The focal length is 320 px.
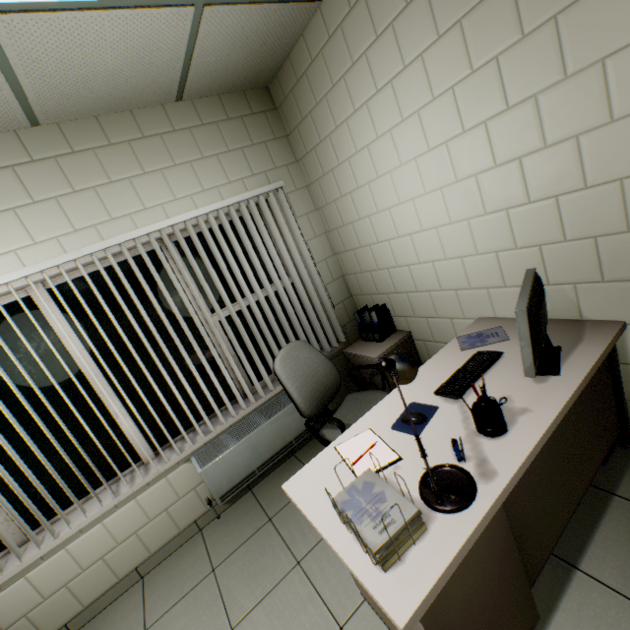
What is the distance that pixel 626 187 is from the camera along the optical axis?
142 cm

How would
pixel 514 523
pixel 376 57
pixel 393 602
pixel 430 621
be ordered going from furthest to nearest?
pixel 376 57 → pixel 514 523 → pixel 430 621 → pixel 393 602

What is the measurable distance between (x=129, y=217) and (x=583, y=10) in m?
2.82

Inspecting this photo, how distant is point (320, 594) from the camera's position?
1876 millimetres

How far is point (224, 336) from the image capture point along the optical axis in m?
2.94

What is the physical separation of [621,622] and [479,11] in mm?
2802

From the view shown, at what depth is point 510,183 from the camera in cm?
178

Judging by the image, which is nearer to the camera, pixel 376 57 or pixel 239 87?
pixel 376 57

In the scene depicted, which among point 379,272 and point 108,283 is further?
point 379,272

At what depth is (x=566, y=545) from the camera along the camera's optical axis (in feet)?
5.29

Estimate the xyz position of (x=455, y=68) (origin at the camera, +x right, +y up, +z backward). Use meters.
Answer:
(0.77, 1.35, -1.73)

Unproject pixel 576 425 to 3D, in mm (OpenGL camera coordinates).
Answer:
(1333, -565, -1606)

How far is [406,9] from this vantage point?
1778 millimetres

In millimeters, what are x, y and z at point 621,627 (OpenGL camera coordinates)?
(1259, -1283, -1293)

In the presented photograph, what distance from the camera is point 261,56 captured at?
96.7 inches

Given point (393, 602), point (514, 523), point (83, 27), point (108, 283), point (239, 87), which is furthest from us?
point (239, 87)

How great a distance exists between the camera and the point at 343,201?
2.93m

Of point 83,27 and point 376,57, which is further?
point 376,57

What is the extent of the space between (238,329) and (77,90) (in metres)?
1.93

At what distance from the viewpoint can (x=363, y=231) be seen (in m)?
2.90

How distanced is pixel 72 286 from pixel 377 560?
242 centimetres

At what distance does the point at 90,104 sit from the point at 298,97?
1.59 m

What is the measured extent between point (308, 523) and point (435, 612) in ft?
5.00
